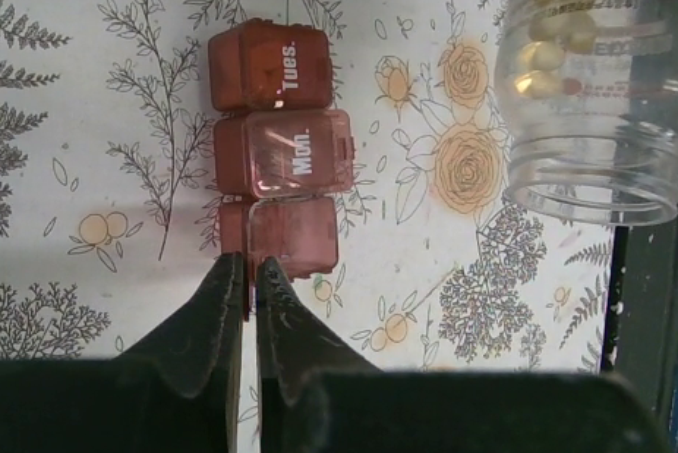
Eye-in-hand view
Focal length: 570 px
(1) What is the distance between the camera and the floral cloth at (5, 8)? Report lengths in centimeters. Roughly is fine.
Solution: The camera is 18cm from the floral cloth at (5, 8).
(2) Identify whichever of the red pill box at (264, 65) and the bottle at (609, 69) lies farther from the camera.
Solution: Looks like the red pill box.
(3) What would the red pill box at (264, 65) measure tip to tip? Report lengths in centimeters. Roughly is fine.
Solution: Somewhere around 4cm.
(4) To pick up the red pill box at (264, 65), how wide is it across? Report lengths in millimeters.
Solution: Best guess: 28mm.
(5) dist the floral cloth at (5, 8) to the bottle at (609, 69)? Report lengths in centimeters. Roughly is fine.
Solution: 17cm
